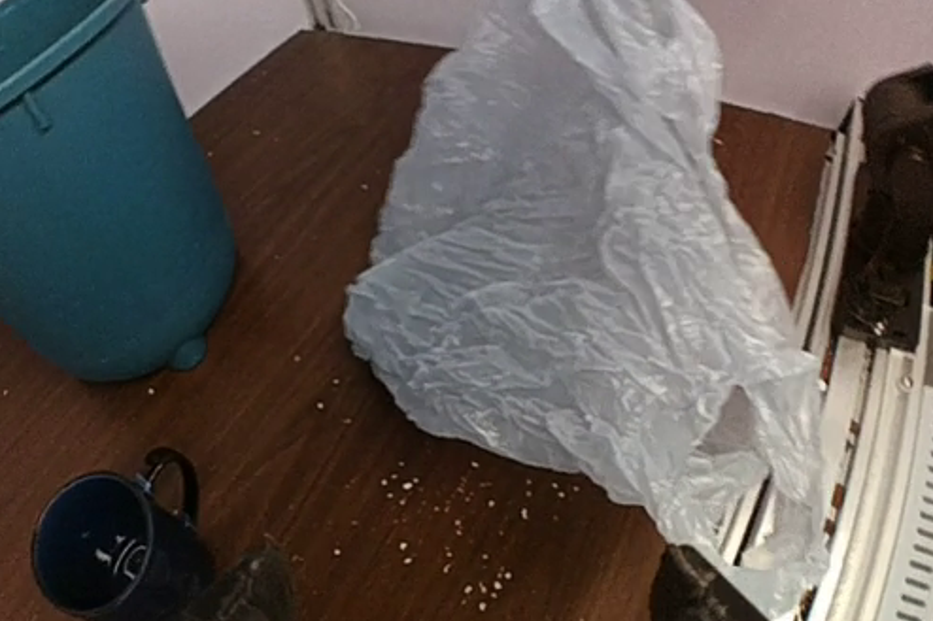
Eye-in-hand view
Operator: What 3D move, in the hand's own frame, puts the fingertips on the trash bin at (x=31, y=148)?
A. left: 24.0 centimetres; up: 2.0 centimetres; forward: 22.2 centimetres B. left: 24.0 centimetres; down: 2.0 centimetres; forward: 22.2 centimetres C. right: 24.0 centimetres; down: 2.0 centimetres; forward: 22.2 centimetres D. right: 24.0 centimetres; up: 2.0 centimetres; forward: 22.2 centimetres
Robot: A
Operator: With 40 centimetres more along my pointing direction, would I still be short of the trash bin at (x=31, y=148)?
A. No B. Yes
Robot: A
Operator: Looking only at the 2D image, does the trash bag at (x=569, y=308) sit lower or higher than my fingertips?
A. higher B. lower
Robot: A
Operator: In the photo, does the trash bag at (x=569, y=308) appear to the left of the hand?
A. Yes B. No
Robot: B
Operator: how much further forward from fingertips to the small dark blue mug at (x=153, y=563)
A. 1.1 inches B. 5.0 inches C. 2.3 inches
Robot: B
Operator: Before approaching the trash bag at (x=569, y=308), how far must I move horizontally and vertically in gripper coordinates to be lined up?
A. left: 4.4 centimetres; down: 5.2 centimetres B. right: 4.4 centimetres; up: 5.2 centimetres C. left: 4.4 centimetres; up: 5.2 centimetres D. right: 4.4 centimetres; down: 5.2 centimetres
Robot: D
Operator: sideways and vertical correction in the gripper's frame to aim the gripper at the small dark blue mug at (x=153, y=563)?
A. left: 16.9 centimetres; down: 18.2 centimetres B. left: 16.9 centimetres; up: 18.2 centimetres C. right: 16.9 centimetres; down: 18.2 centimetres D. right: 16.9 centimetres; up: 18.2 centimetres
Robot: A
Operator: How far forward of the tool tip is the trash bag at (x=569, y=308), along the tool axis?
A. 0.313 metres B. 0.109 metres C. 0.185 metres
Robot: C
